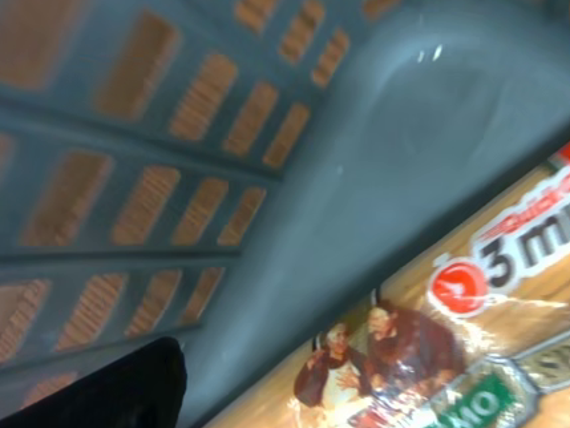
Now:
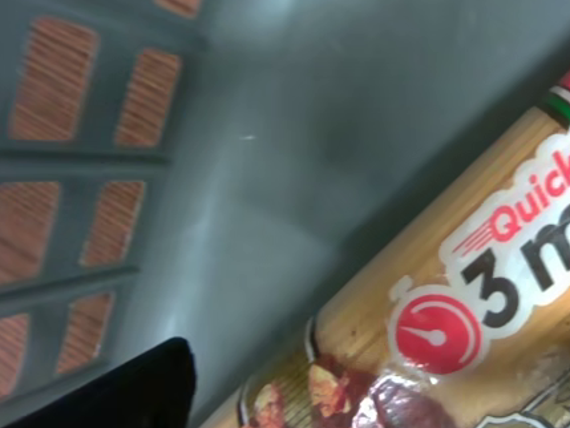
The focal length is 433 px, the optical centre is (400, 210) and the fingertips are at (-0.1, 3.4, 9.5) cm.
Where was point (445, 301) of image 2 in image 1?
[468, 266]
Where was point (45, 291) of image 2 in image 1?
[193, 257]
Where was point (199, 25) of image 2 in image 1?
[326, 93]
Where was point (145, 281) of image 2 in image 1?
[243, 264]
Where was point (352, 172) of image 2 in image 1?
[403, 201]
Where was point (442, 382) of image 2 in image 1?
[458, 320]
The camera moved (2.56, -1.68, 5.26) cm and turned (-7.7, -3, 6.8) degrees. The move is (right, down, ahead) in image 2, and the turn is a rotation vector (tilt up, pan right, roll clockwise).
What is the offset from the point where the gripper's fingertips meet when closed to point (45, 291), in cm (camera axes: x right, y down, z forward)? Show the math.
In image 1: (193, 257)
Lens distortion: small
With the camera's turn undone = (193, 257) rotated by (7.7, 3, -6.8) degrees = (225, 220)
Shift in x = 225 - 45 = 180 px
Pixels from centre = 225 - 400 = -175 px
Depth = (focal length * move right - pixels from centre * move ahead) / shift = (433 * 2.56 - (-175) * 5.26) / 180 = (1108.48 - (-920.5)) / 180 = 2028.98 / 180 = 11.3 cm
Right of the camera ≈ -9.4 cm
Down from the camera ≈ 2.2 cm
Offset = (right, down, depth) - fingertips = (-9.4, 2.2, 11.3) - (-0.1, 3.4, 9.5) = (-9.3, -1.2, 1.8) cm
Between the fingers? no
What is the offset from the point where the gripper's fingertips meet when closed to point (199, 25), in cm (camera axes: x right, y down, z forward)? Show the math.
In image 1: (326, 93)
Lens distortion: small
With the camera's turn undone = (326, 93) rotated by (7.7, 3, -6.8) degrees = (329, 38)
Shift in x = 329 - 199 = 130 px
Pixels from centre = 329 - 400 = -71 px
Depth = (focal length * move right - pixels from centre * move ahead) / shift = (433 * 2.56 - (-71) * 5.26) / 130 = (1108.48 - (-373.46)) / 130 = 1481.94 / 130 = 11.4 cm
Right of the camera = (x - centre x) * depth / focal length = (199 - 400) * 11.4 / 433 = -5.3 cm
Down from the camera = (y - centre y) * depth / focal length = (25 - 210) * 11.4 / 433 = -4.9 cm
Offset = (right, down, depth) - fingertips = (-5.3, -4.9, 11.4) - (-0.1, 3.4, 9.5) = (-5.2, -8.3, 1.9) cm
Between the fingers? no
